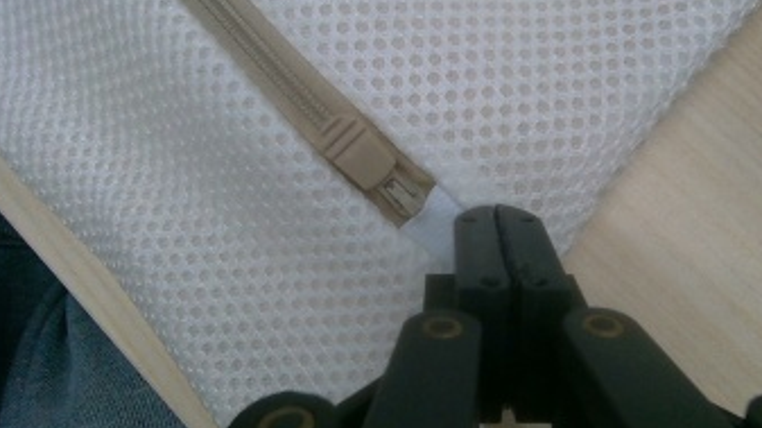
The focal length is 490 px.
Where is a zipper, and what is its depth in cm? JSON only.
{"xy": [338, 130], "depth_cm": 11.3}
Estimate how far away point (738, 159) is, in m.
0.109
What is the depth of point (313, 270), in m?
0.112
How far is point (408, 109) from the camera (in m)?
0.115
